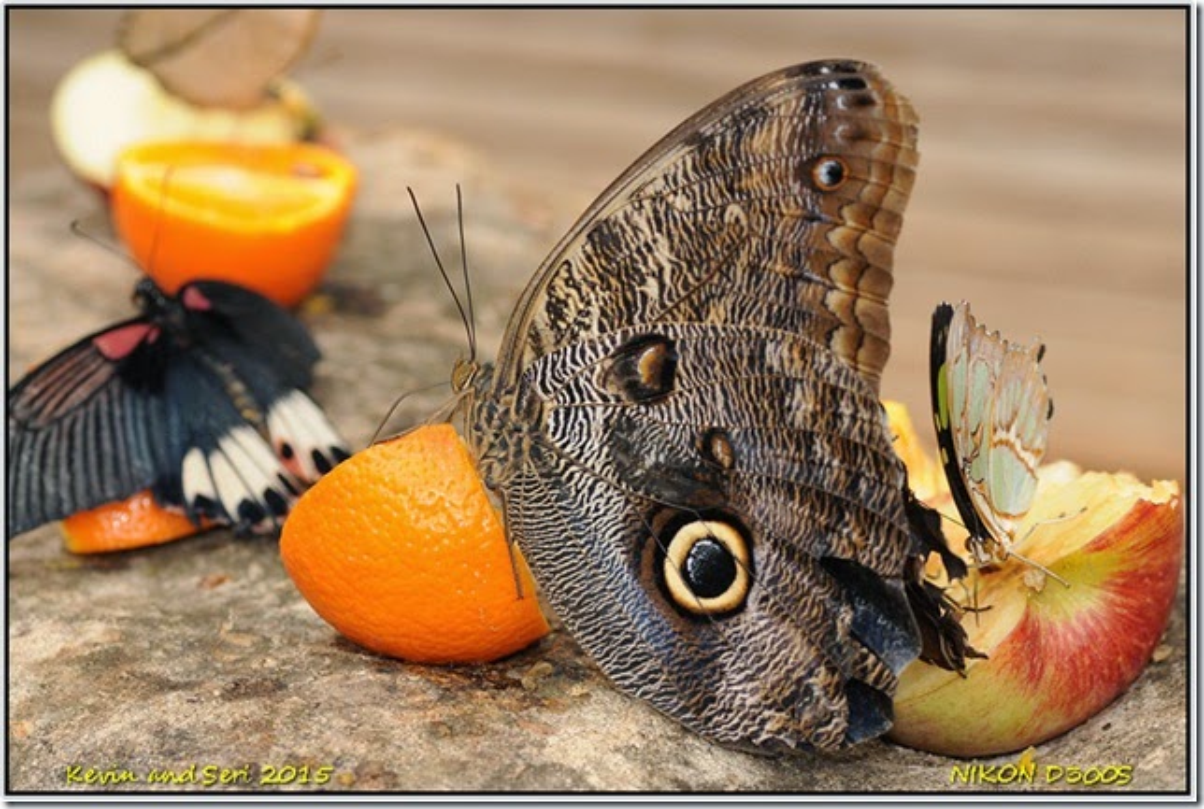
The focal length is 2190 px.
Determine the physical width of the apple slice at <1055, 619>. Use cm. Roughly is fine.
about 6 centimetres
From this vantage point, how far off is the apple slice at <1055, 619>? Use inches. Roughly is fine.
about 14 inches
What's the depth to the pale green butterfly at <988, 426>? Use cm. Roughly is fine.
about 35 centimetres
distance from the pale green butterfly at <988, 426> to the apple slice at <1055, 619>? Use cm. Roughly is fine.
about 3 centimetres
